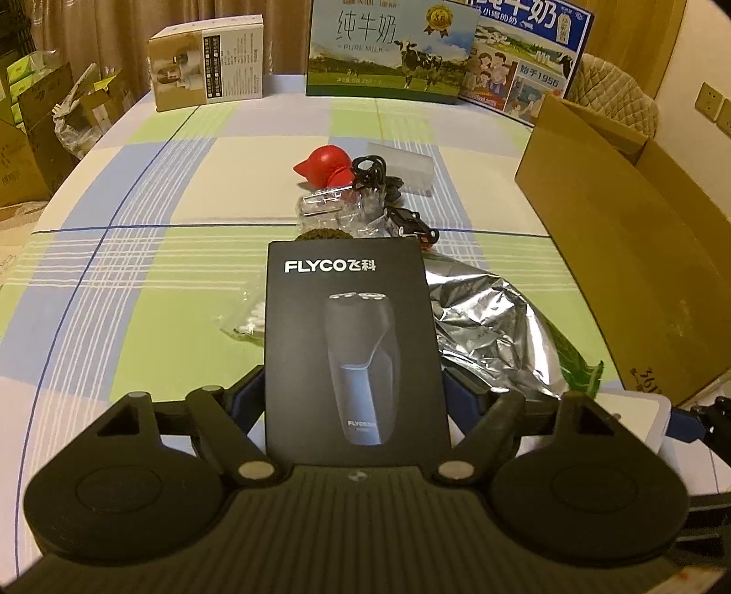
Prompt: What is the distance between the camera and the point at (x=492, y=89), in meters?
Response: Around 0.530 meters.

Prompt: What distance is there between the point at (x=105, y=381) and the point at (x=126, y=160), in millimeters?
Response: Estimated: 308 millimeters.

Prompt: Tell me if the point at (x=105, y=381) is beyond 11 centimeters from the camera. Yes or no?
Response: Yes.

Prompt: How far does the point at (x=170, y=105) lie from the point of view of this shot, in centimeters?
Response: Close to 42.7 centimeters.

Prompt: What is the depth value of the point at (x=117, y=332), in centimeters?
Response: About 20.4 centimeters from the camera.

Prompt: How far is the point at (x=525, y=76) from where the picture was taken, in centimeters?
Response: It's 48.1 centimeters away.

